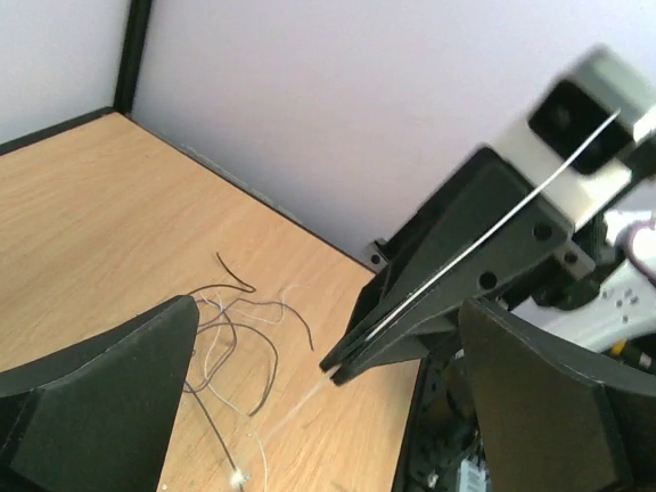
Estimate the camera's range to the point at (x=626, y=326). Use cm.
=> 47.0 centimeters or so.
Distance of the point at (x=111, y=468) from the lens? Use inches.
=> Roughly 3.6 inches from the viewpoint.
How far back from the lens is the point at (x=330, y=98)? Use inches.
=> 30.4 inches, roughly.
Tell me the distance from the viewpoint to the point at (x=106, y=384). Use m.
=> Its depth is about 0.089 meters.
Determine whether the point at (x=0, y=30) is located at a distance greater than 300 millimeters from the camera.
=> yes
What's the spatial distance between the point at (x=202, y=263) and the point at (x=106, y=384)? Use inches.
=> Estimated: 23.6 inches.
